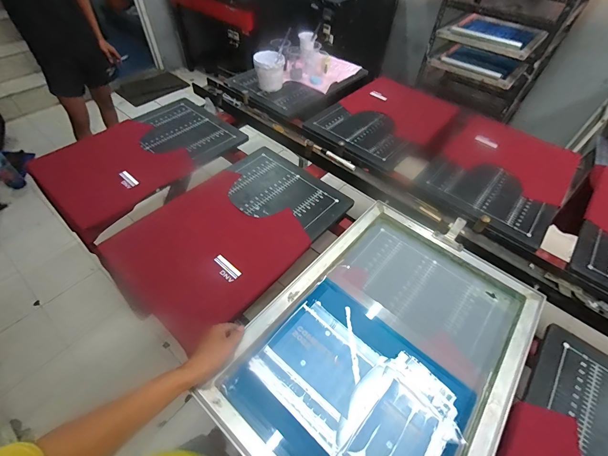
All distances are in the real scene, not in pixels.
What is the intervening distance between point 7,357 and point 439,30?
260.0cm

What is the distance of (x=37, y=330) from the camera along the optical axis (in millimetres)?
1351

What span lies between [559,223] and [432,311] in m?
1.039

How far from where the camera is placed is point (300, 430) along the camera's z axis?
20.37 inches

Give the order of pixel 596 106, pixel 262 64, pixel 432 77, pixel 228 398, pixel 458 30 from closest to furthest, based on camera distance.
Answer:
1. pixel 228 398
2. pixel 262 64
3. pixel 458 30
4. pixel 596 106
5. pixel 432 77

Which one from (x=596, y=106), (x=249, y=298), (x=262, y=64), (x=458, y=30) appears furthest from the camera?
(x=596, y=106)

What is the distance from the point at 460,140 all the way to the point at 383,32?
1.483 meters

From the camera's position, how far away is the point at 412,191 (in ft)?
3.018

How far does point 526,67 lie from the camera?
1550mm

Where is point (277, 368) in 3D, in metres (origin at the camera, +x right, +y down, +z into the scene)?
(-0.051, 0.273, 0.574)

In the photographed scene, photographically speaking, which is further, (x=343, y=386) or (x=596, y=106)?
(x=596, y=106)

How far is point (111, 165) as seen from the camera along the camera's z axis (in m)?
0.922

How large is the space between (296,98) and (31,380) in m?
1.622

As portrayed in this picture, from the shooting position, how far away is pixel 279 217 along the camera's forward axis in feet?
2.797

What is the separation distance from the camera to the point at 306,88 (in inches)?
51.10

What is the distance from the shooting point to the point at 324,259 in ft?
2.346

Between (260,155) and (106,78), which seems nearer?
(260,155)

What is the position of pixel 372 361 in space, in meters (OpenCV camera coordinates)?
(0.138, 0.268, 0.593)

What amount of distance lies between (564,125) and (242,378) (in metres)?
2.426

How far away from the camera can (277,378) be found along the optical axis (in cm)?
56.3

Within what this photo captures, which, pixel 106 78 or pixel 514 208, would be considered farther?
pixel 106 78

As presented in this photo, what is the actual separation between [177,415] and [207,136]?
108.8cm

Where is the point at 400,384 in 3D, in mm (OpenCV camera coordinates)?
(185, 302, 570)
